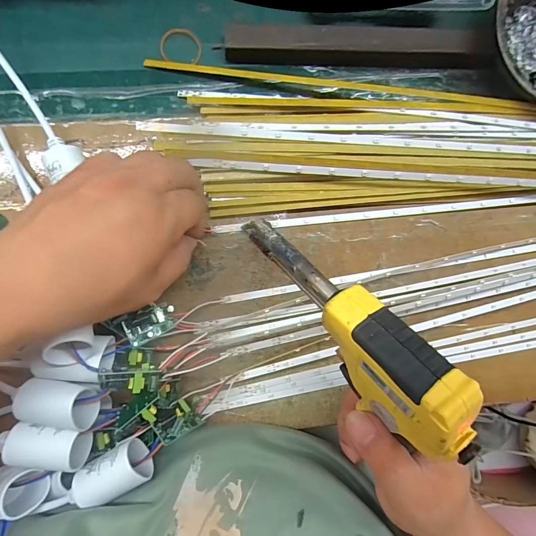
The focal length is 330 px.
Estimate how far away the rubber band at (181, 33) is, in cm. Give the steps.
Edge pixels: (159, 45), (202, 46)
Real span ≈ 3.4 cm
Span in pixels = √((202 − 159)² + (46 − 45)²) = 43 px
Depth = focal length × real span / span in pixels = 330 × 3.4 / 43 = 26.1 cm
